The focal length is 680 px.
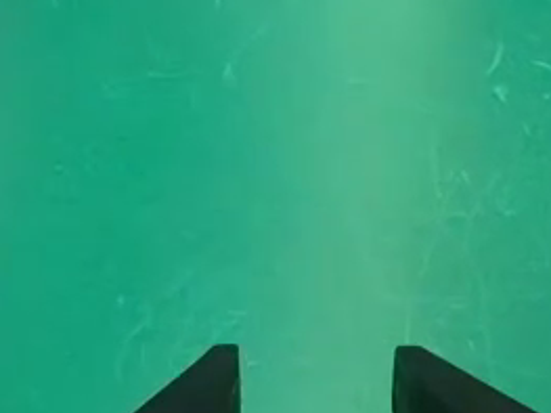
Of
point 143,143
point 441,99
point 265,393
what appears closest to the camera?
point 265,393

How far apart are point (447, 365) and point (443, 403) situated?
0.048 ft

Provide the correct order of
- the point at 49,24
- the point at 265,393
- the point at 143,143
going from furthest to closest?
the point at 49,24
the point at 143,143
the point at 265,393

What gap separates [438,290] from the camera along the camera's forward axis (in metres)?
0.249

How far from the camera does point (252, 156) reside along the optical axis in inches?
11.77

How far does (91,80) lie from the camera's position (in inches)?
13.60

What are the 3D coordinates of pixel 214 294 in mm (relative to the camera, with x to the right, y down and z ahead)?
(-24, 35, 268)

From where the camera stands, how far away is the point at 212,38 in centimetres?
34.2

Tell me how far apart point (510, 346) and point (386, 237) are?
0.061 m

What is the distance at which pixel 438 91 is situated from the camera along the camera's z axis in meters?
0.296

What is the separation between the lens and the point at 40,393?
26.1cm

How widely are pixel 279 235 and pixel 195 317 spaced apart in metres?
0.047

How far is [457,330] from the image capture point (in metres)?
0.239

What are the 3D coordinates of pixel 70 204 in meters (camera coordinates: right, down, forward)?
(-0.094, -0.001, 0.308)

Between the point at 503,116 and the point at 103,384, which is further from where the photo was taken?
the point at 503,116

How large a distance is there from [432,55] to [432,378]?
23.9 centimetres

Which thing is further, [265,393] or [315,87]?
[315,87]

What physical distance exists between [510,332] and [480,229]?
4.2 cm

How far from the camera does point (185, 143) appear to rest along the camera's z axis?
31.1cm

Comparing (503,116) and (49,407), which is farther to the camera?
(503,116)

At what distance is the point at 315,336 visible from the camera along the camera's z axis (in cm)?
24.9

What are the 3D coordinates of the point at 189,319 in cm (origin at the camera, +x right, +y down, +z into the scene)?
(-3.4, 4.5, 26.4)

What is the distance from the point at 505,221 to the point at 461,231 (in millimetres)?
17
